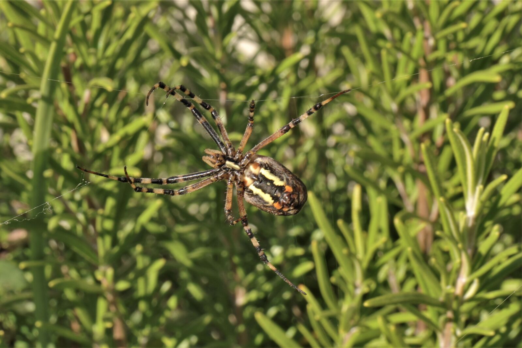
### Jaw opening for the narrow green leaf at 332,238? Roughly is fine.
about 2 mm

### Roughly how long would you say the narrow green leaf at 332,238 is? Roughly is fine.
about 16 mm

### ok so the narrow green leaf at 332,238 and the spider at 237,171, which one is further away from the camera in this shot
the spider

